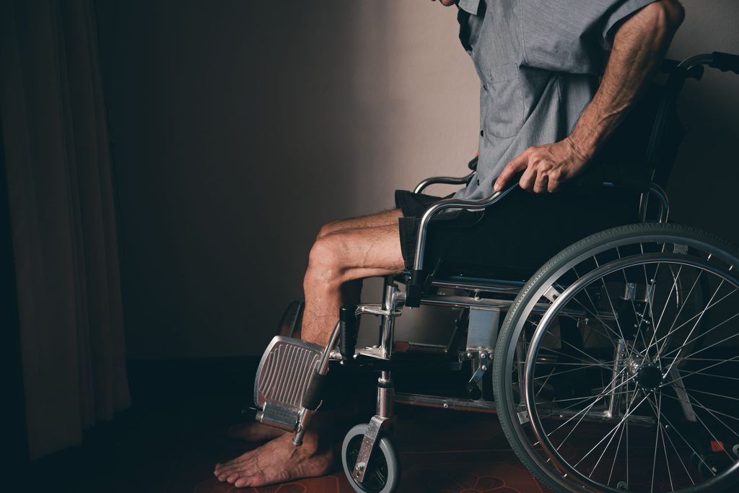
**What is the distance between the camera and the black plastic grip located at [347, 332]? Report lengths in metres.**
1.538 metres

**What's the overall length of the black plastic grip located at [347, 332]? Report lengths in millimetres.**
113 millimetres

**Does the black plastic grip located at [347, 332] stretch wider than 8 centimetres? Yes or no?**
no

